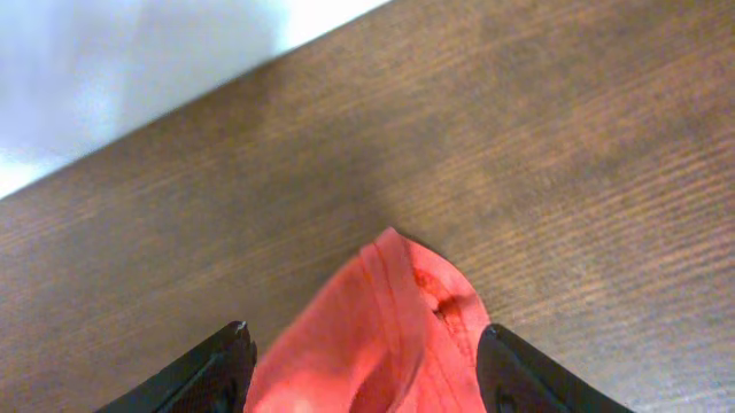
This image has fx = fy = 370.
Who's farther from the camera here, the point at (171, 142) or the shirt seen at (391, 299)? The point at (171, 142) sits farther back.
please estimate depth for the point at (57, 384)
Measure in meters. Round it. Maybe 0.18m.
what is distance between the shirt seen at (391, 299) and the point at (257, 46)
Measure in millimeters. About 125mm.
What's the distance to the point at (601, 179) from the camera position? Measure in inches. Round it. 5in from the camera.
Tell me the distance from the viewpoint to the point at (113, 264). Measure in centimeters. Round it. It's roughly 19cm from the lens.
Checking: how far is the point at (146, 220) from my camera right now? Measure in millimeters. It's about 184mm away.
